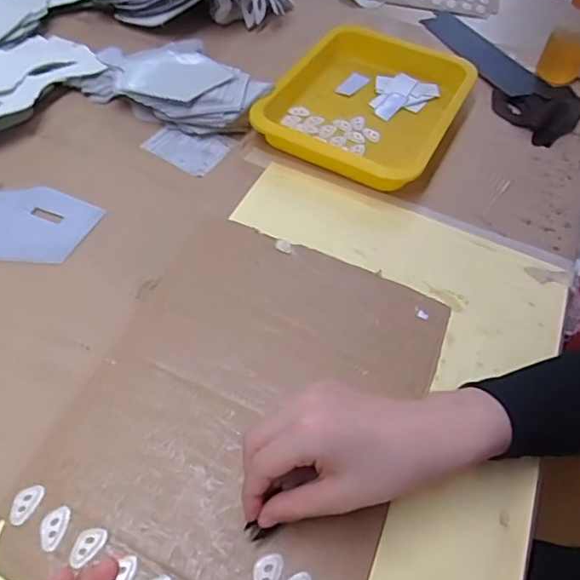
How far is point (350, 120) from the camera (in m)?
0.624
